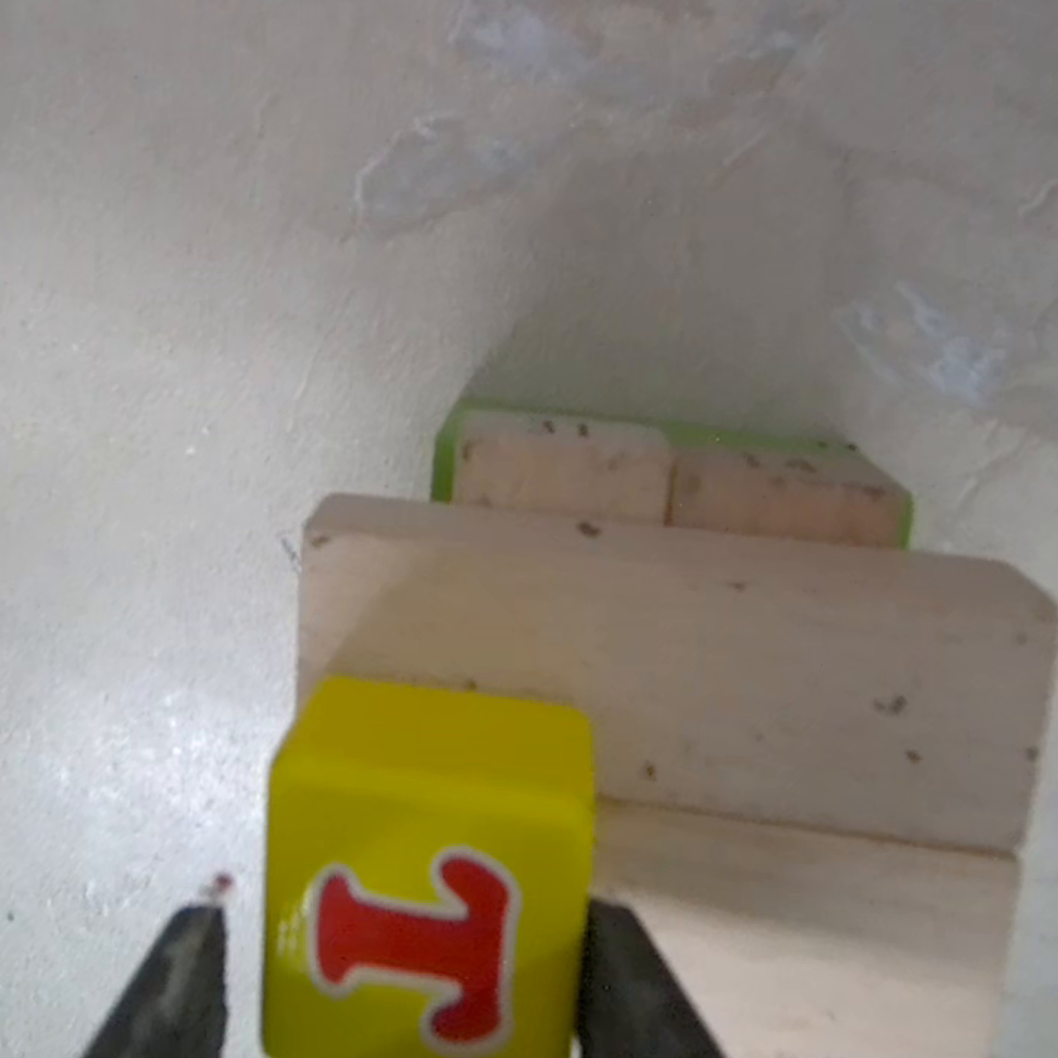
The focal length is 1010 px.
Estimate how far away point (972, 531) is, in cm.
15.2
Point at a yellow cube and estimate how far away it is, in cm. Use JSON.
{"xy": [434, 796], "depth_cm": 9.0}
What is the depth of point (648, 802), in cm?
10.5
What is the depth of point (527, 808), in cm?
8.9
